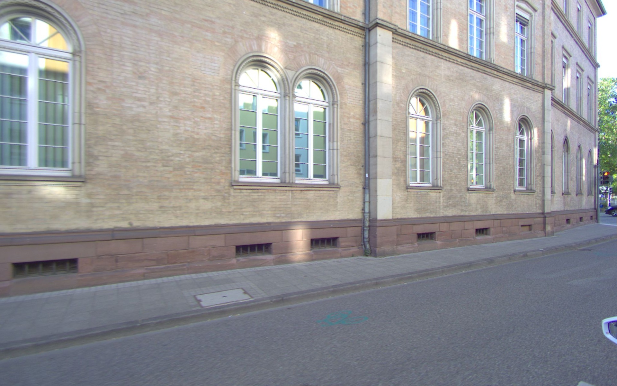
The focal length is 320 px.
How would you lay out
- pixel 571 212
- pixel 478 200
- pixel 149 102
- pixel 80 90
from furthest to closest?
pixel 571 212 > pixel 478 200 > pixel 149 102 > pixel 80 90

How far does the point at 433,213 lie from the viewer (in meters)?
9.74

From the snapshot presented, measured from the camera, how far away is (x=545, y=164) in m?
13.1

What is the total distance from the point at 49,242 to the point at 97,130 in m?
1.92

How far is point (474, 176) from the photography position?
11.6 meters

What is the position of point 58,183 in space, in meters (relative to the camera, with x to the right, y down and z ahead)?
(-4.18, -0.19, 5.24)

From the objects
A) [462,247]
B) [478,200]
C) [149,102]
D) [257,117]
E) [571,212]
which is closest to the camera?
[149,102]

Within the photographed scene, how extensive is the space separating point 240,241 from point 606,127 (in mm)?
44079

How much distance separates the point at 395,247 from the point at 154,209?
5.97 meters

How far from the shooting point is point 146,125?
5885 mm

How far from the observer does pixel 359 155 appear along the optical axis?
336 inches

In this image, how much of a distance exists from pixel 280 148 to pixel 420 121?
5.34m

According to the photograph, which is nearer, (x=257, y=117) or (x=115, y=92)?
(x=115, y=92)

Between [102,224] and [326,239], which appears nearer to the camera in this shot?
[102,224]

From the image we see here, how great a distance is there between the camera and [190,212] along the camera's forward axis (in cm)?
628

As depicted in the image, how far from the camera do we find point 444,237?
381 inches

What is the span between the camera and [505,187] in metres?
11.8

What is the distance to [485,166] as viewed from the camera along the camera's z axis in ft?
37.0

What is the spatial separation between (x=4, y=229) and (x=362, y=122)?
24.7 ft

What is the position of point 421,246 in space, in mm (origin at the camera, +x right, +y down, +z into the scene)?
(3194, 1410, 9146)

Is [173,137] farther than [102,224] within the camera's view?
Yes

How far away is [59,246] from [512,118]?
14.1 meters

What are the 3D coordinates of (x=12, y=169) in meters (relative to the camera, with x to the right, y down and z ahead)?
(-4.67, -0.39, 4.95)
